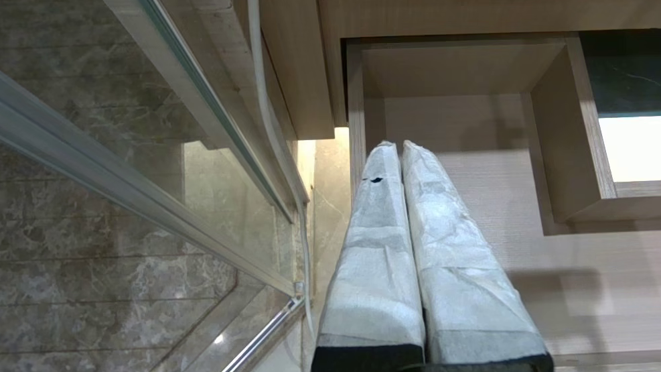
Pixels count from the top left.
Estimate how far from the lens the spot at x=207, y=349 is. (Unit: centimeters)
Looks like 76.8 cm.

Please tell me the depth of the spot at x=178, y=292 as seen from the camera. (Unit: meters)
The camera is 0.802 m from the spot at x=178, y=292.

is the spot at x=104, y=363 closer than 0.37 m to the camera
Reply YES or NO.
NO

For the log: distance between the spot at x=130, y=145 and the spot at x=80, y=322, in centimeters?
Close to 69.1 cm.

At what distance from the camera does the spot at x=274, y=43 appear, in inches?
It's about 17.3 in away.

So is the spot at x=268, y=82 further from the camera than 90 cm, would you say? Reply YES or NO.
NO

